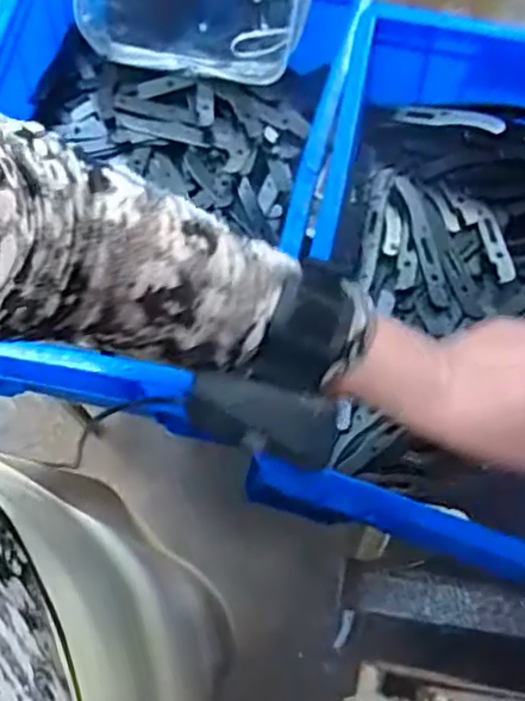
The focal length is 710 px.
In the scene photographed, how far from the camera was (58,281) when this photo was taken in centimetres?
28.9

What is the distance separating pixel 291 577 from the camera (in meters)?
1.18

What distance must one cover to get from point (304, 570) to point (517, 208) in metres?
0.73

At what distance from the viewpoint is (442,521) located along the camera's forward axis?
0.46m

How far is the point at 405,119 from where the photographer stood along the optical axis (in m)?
0.69

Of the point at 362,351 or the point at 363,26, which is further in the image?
the point at 363,26

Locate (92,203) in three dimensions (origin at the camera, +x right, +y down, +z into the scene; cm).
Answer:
(-7.1, -5.9, 29.0)

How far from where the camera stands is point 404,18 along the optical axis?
635mm

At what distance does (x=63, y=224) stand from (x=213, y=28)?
0.45 metres

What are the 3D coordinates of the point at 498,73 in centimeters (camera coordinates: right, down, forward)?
(19.7, -23.3, 64.4)

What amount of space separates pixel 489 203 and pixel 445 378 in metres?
0.35

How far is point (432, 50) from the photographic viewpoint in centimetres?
63.5

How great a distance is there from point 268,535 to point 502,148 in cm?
76.3

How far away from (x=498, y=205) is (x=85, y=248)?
46.7 cm

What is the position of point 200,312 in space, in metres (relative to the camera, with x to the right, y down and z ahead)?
(-0.029, -0.016, 0.318)

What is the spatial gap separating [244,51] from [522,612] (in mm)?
522

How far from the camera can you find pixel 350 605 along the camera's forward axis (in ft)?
1.69

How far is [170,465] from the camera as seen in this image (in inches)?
48.40

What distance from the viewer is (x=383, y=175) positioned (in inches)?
25.51
